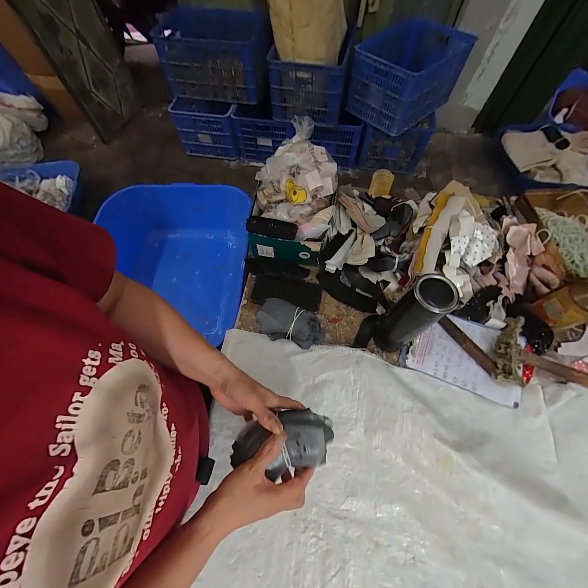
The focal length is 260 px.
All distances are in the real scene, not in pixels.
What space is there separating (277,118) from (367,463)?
5.864 feet

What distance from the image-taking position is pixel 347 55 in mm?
1918

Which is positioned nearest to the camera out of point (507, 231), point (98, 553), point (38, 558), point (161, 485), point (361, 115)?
point (38, 558)

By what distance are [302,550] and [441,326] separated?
0.485 metres

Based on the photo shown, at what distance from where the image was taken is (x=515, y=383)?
1.562ft

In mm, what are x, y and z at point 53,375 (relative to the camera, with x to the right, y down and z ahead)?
(-153, 52, 165)

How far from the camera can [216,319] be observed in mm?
876

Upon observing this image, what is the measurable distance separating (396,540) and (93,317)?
54.2 centimetres

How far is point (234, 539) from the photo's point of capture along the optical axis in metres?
0.417

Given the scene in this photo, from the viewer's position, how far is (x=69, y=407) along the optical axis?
167 mm

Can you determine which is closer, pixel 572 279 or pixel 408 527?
pixel 408 527

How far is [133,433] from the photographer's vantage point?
0.657 feet

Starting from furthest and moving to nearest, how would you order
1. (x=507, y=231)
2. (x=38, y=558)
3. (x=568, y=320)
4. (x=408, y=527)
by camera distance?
(x=507, y=231)
(x=568, y=320)
(x=408, y=527)
(x=38, y=558)

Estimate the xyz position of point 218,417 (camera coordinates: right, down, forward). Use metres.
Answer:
(-0.144, 0.235, 0.495)

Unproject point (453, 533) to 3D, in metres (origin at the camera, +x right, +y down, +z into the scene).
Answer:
(0.258, 0.389, 0.421)

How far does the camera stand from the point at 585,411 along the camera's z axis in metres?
0.496

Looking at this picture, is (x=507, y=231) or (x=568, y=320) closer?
(x=568, y=320)

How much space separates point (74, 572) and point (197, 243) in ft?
3.139

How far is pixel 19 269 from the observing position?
0.536 ft

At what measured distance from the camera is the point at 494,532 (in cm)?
42.1

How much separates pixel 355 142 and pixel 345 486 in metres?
1.897

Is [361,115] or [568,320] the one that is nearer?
[568,320]

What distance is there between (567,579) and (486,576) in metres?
0.115
